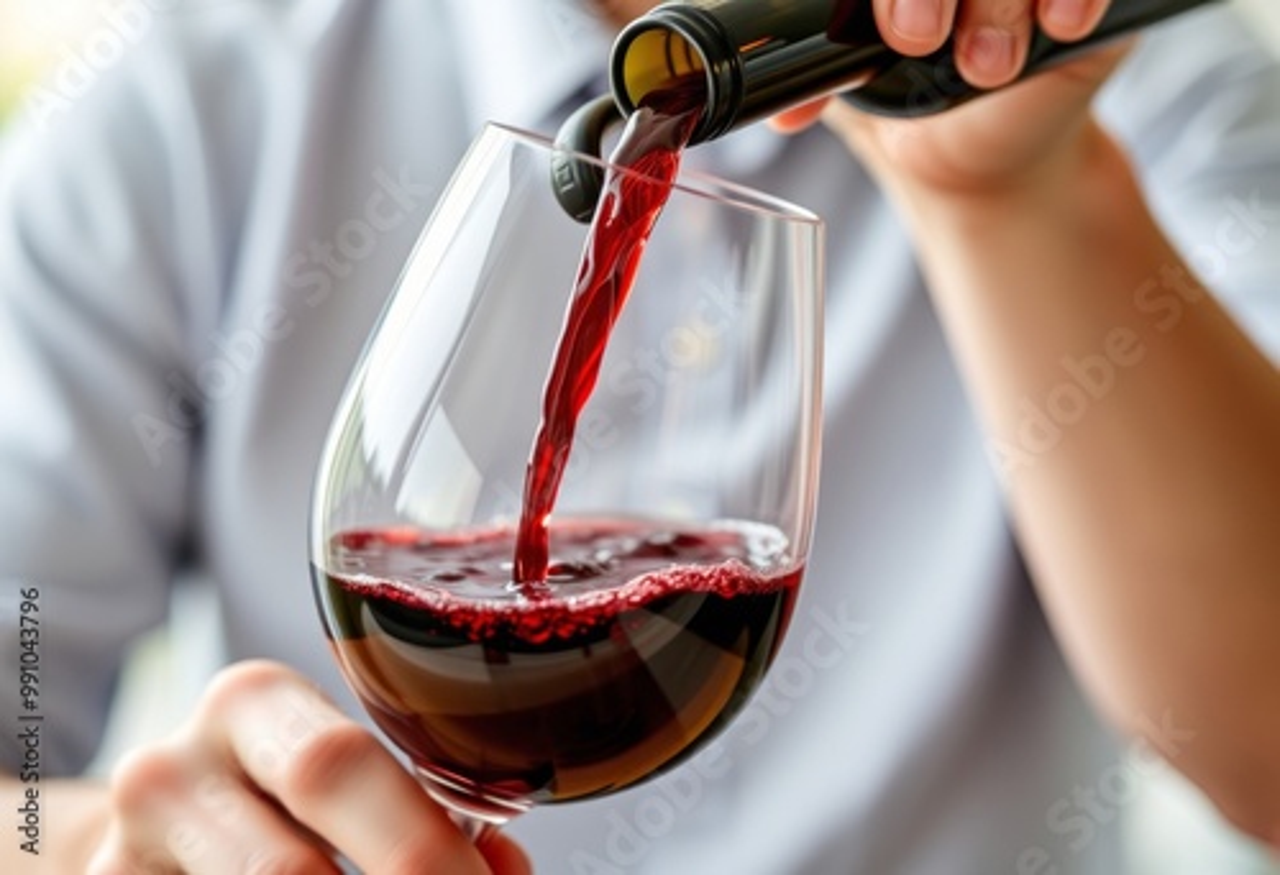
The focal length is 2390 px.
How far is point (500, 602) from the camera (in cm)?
43.0
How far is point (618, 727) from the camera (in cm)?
44.0
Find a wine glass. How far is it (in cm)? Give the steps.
Position in the image: (618, 495)
Edges: (469, 832), (659, 182)
Size in the image = √((659 − 469)² + (832 − 182)²) = 677 px
Real size ≈ 12.5 cm
Depth = focal length × real size ÷ size in the image = 2390 × 12.5 ÷ 677 = 44.1 cm
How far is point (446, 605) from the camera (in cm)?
43.1
